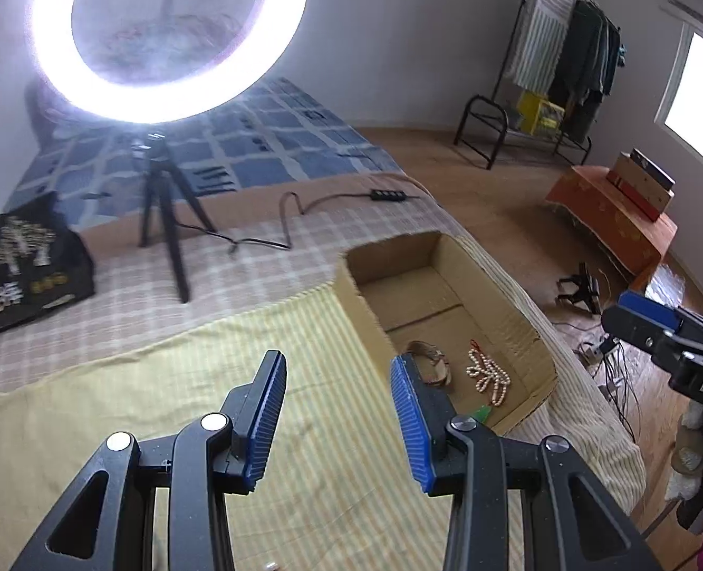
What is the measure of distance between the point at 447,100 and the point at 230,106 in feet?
5.100

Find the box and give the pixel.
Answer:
[362, 289]

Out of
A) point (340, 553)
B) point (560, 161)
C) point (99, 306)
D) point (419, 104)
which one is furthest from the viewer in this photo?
point (560, 161)

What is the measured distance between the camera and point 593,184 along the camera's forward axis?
1.219m

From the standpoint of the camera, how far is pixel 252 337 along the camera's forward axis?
1.125ft

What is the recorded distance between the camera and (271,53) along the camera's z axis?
0.249m

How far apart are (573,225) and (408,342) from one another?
62.84 inches

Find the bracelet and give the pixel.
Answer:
[436, 359]

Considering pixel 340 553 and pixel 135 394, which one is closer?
pixel 340 553

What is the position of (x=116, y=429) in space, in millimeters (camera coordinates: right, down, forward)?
(-229, 145, 234)

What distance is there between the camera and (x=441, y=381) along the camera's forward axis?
32.5cm

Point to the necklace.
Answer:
(488, 373)

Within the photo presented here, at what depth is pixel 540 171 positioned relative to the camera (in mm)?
1954

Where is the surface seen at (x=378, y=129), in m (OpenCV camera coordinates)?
(0.171, -0.924, 1.778)

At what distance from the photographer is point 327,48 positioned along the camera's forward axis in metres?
1.314

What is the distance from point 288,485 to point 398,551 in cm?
12.0

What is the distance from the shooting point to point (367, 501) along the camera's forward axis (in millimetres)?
249

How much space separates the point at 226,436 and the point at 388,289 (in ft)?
1.186

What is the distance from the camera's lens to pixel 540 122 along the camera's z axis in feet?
5.571

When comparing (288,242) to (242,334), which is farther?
(288,242)
